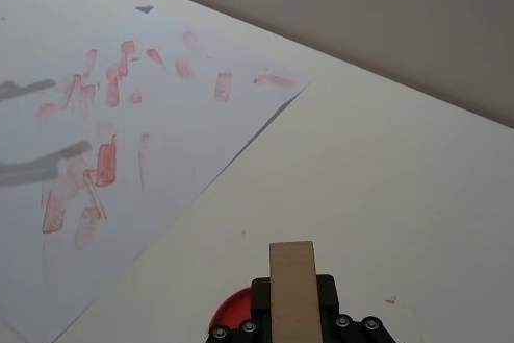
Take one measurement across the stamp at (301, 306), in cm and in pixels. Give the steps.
True span ≈ 1.8 cm
Opposite edges: (269, 308), (319, 306)
Span in pixels = √((319 − 269)² + (308 − 306)²) = 50 px
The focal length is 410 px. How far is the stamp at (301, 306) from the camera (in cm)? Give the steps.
Distance from the camera = focal length × true span ÷ span in pixels = 410 × 1.8 ÷ 50 = 14.8 cm
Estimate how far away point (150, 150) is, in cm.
31.6
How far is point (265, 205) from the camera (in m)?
0.294
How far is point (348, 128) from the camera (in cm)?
34.6
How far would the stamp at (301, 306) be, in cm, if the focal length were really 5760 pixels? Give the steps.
Distance from the camera = focal length × true span ÷ span in pixels = 5760 × 1.8 ÷ 50 = 207.4 cm
